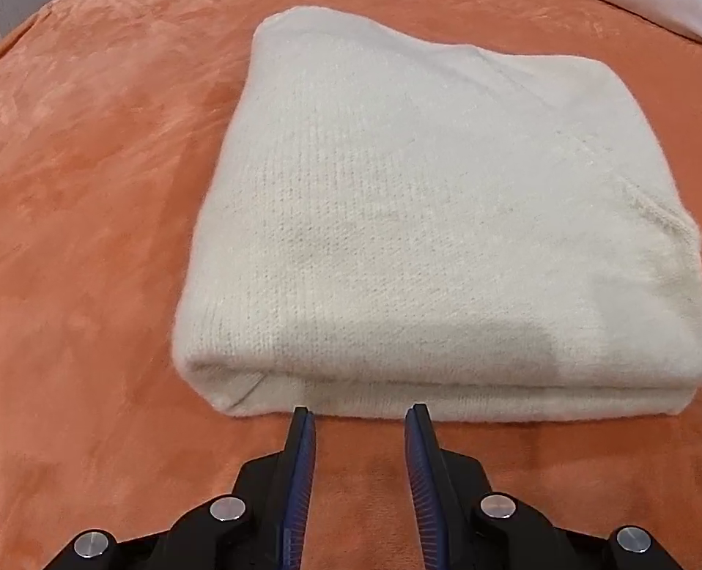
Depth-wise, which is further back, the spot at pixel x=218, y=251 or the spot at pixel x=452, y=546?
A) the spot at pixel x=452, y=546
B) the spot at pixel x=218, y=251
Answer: B
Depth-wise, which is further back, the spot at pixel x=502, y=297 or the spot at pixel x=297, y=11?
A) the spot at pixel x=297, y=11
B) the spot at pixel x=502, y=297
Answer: A
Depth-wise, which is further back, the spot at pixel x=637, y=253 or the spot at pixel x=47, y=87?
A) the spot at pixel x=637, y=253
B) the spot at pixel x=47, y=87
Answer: B
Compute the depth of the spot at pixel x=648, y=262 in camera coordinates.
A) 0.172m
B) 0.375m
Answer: A
